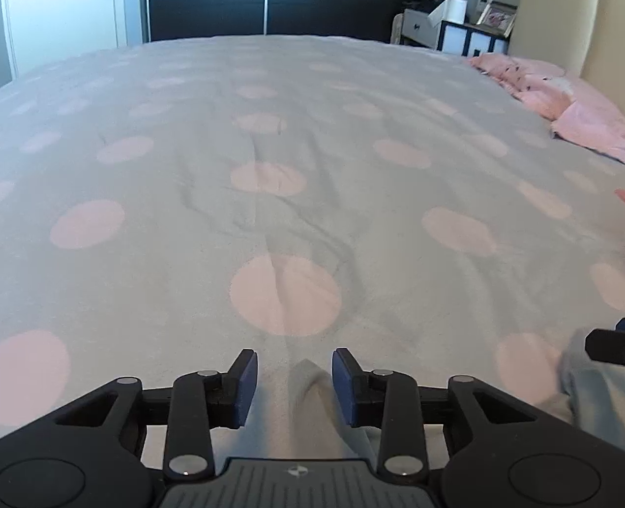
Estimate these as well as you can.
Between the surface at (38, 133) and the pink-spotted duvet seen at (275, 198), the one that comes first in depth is the pink-spotted duvet seen at (275, 198).
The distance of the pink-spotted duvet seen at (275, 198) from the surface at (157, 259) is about 116 millimeters.
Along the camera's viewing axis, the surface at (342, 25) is 1869 millimeters out.
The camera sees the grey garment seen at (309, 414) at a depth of 171 millimeters.
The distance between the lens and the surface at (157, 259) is 240 millimeters.
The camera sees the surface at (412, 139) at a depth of 445 millimeters.
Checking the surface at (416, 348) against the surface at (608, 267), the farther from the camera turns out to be the surface at (608, 267).
